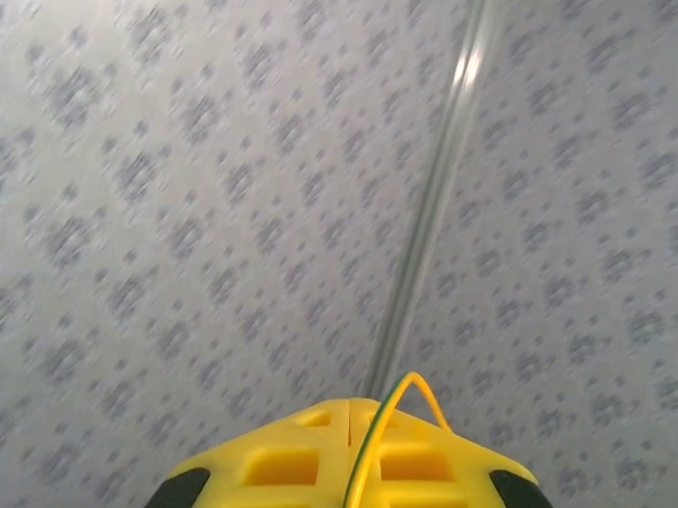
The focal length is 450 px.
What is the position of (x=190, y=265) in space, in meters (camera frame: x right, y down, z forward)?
(-0.170, 0.014, 0.509)

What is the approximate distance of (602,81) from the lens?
1.932 feet

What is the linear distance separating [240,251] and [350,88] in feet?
0.836

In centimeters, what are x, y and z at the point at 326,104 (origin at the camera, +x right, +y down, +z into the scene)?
(-1.6, -18.9, 56.0)

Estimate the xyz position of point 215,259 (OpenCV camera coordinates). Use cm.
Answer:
(-14.7, 0.6, 52.9)

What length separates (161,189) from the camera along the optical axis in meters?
0.453

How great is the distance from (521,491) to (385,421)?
0.082 ft

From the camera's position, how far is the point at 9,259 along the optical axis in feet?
1.253

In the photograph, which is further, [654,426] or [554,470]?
[554,470]

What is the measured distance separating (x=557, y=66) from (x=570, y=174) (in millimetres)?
156

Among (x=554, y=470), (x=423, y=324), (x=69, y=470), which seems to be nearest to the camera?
(x=69, y=470)

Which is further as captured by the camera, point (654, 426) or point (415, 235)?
point (415, 235)

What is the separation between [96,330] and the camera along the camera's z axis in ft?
1.504

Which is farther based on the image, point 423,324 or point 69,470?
point 423,324

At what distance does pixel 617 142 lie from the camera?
1.906ft

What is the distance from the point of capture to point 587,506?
630mm

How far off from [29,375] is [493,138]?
680 mm

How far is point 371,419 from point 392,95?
619 mm

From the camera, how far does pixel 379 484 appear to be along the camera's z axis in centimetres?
6.0

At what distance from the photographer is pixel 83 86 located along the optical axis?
0.374m

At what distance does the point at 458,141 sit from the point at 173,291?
0.504 metres

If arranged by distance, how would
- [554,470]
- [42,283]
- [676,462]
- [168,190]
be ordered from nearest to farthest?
[42,283], [168,190], [676,462], [554,470]

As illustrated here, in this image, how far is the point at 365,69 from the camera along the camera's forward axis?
585mm
